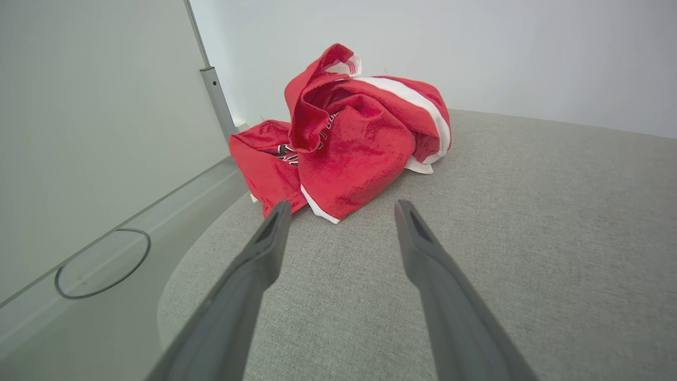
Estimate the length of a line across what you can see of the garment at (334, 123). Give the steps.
Real size ≈ 13.6 cm
Endpoints: (306, 68), (373, 197)
Apparent size = √((373 − 306)² + (197 − 68)²) = 145 px
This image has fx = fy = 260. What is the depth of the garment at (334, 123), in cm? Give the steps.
Distance from the camera = focal length × real size / apparent size = 260 × 13.6 / 145 = 24.4 cm
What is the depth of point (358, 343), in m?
0.179
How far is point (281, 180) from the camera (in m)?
0.266
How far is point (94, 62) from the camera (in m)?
0.527
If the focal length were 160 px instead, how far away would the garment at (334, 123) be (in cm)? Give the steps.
Distance from the camera = focal length × real size / apparent size = 160 × 13.6 / 145 = 15.0 cm
